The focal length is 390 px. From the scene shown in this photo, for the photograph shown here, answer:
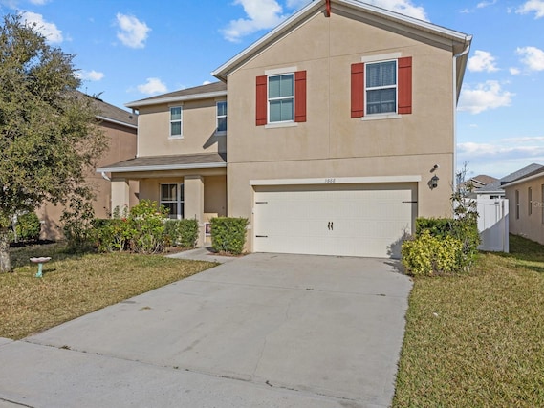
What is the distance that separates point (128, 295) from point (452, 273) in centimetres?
717

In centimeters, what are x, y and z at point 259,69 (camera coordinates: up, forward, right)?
(447, 1285, -41)

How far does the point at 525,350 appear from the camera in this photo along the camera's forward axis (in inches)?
185

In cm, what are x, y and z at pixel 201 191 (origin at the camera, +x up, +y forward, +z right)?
(46, 1441, -264)

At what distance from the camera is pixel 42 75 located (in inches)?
359

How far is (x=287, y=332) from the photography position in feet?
18.0

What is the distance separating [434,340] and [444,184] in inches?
267

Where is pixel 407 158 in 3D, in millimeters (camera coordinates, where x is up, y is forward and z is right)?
(1313, 11178, 3881)

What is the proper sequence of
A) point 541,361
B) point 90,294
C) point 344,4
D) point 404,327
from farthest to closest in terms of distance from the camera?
point 344,4 → point 90,294 → point 404,327 → point 541,361

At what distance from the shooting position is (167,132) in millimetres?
16488

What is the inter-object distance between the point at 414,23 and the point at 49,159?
33.5 ft

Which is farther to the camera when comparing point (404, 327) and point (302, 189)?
point (302, 189)

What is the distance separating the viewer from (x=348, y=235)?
1200 cm

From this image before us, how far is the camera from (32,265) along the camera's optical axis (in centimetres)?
1054

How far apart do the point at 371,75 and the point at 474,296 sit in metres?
7.14

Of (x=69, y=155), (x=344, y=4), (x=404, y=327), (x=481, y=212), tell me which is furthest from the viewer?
(x=481, y=212)

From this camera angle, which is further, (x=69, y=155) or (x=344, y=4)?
(x=344, y=4)

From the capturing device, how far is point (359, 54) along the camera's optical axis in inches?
459

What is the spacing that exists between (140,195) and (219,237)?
6555mm

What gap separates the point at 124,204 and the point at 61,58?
7.14 m

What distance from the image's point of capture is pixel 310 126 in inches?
477

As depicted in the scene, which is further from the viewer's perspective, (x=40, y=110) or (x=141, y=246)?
(x=141, y=246)

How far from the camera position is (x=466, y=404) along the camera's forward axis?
11.5ft
